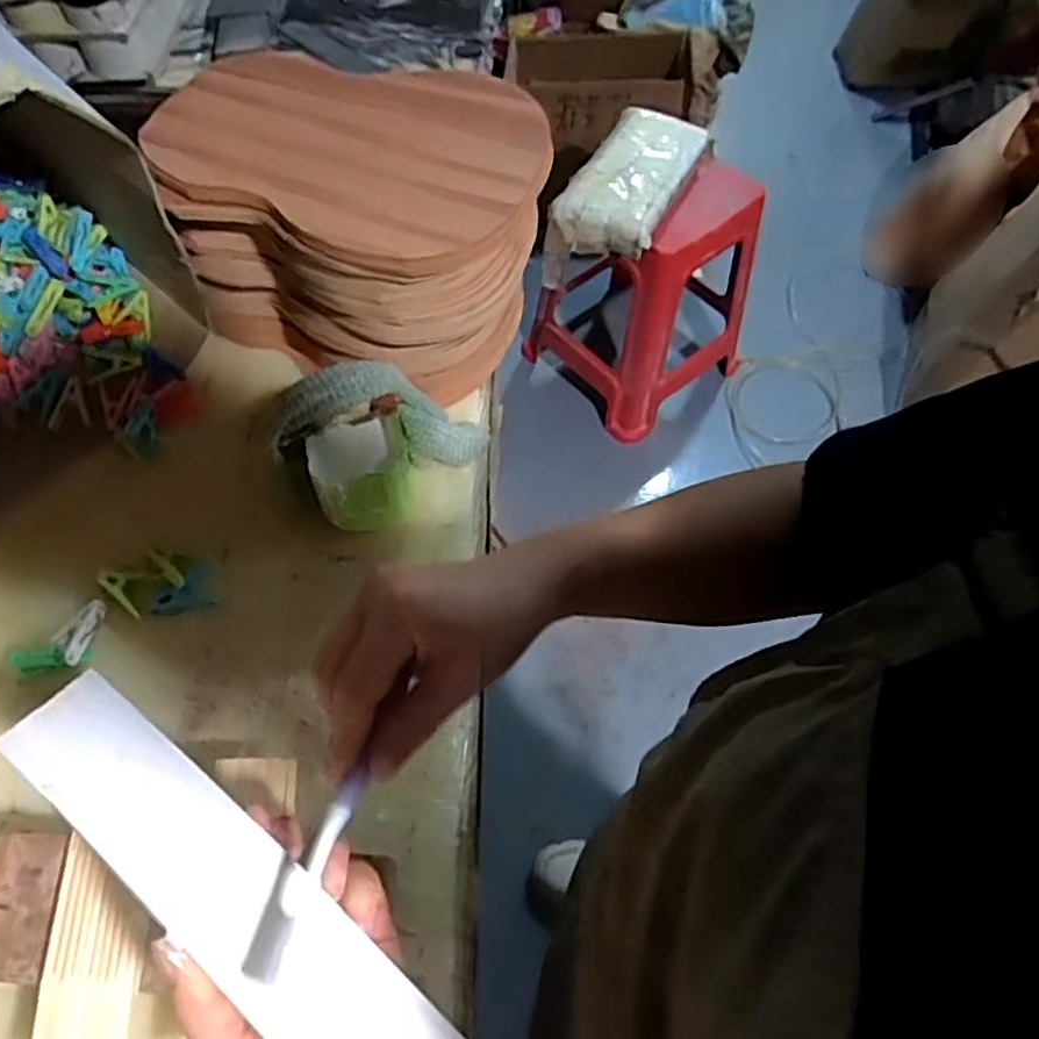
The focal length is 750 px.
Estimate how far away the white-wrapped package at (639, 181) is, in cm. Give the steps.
Opposite edges: (666, 114), (583, 255)
Actual span ~ 28.3 cm
Apparent span = sqrt((666 - 583)**2 + (255 - 114)**2) = 164 px
Distance from the camera = focal length * actual span / apparent span = 750 * 28.3 / 164 = 129.4 cm
